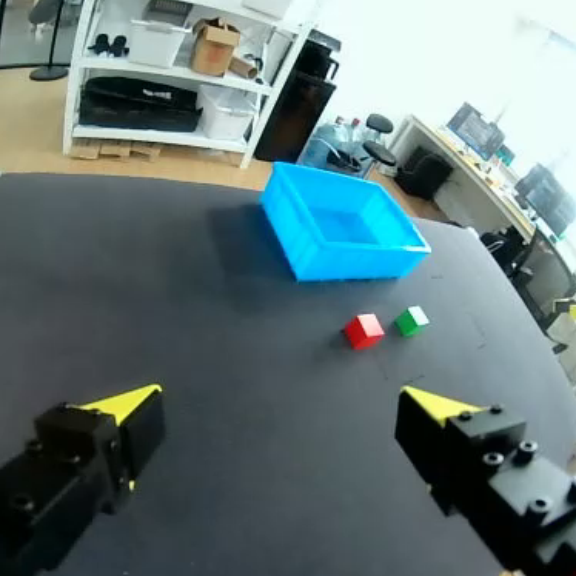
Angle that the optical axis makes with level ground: 43°
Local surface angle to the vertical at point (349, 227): 89°
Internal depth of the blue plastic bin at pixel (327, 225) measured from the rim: 0.07 m
